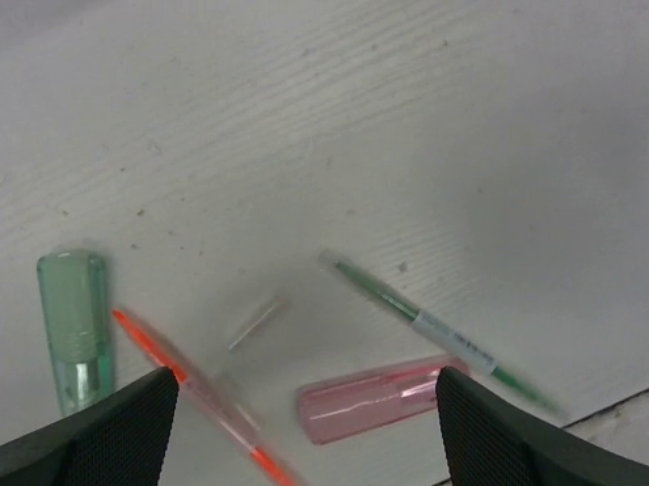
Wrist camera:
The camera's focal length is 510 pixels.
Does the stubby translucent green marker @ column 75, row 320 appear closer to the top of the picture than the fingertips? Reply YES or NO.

YES.

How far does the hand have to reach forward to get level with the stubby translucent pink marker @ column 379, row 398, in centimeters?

5.5 cm.

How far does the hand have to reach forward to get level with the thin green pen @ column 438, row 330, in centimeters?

7.9 cm.

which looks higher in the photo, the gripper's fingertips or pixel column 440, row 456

The gripper's fingertips.

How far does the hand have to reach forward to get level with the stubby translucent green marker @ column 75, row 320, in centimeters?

6.8 cm.

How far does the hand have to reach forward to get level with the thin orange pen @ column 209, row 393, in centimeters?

5.5 cm.

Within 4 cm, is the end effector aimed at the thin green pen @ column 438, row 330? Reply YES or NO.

NO.

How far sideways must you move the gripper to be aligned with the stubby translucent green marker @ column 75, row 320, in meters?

Left 0.103 m.

